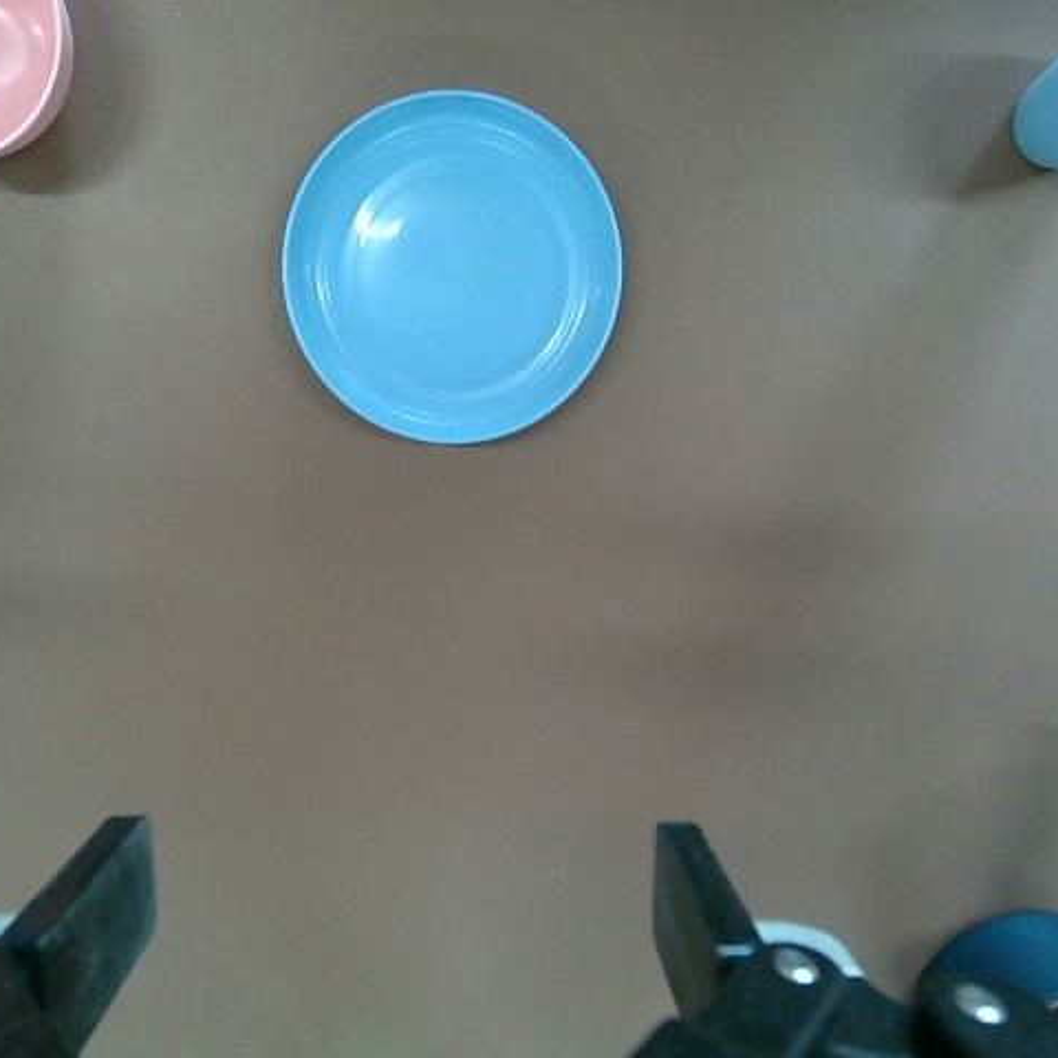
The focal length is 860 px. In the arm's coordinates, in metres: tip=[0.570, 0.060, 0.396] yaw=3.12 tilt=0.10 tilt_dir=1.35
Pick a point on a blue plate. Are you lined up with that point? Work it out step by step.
Blue plate: at (450, 254)
Going straight down, the gripper lands at: (457, 494)
Offset right in the image ≈ -0.003 m
Offset up in the image ≈ 0.149 m
Image right, in the arm's axes = (cos(yaw), sin(yaw)) = (cos(3.12), sin(3.12)) = (-1.000, 0.022)
Image up, in the arm's axes = (-sin(yaw), cos(yaw)) = (-0.022, -1.000)
Move = offset right × image right + offset up × image up = -0.003 × (-1.000, 0.022) + 0.149 × (-0.022, -1.000) = (0.000, -0.149) m
Target = tip + move = (0.570, 0.060) + (0.000, -0.149) = (0.570, -0.089) m
Length of the move = √(0.000² + (-0.149)²) = 0.149 m
Lined up (within 0.02 m)? 0.149 ≥ 0.02, so no
